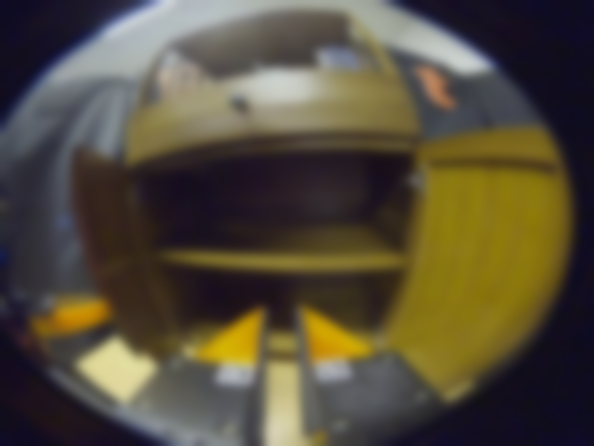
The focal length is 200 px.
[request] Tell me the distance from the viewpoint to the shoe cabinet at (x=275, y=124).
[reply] Looking through the camera, the shoe cabinet at (x=275, y=124) is about 0.242 m away.
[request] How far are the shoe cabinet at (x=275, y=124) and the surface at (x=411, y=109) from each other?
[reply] A string stretched from the shoe cabinet at (x=275, y=124) to the surface at (x=411, y=109) would measure 0.214 m.
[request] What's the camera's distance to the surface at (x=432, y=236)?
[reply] The range from the camera to the surface at (x=432, y=236) is 0.232 m.
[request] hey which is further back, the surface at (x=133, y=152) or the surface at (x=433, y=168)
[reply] Between the surface at (x=433, y=168) and the surface at (x=133, y=152), the one that lies farther from the camera is the surface at (x=133, y=152).
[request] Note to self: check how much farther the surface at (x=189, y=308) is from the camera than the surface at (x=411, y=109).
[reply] Measured from the camera, the surface at (x=189, y=308) sits behind the surface at (x=411, y=109) by 0.265 m.
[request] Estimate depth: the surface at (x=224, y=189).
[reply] The distance between the lens and the surface at (x=224, y=189) is 0.595 m.
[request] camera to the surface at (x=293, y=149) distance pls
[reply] The camera sees the surface at (x=293, y=149) at a depth of 0.280 m.
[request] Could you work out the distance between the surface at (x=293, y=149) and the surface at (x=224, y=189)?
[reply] The distance of the surface at (x=293, y=149) from the surface at (x=224, y=189) is about 0.387 m.
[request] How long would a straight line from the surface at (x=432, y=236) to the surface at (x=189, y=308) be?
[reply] Measured point to point, the surface at (x=432, y=236) and the surface at (x=189, y=308) are 0.634 m apart.
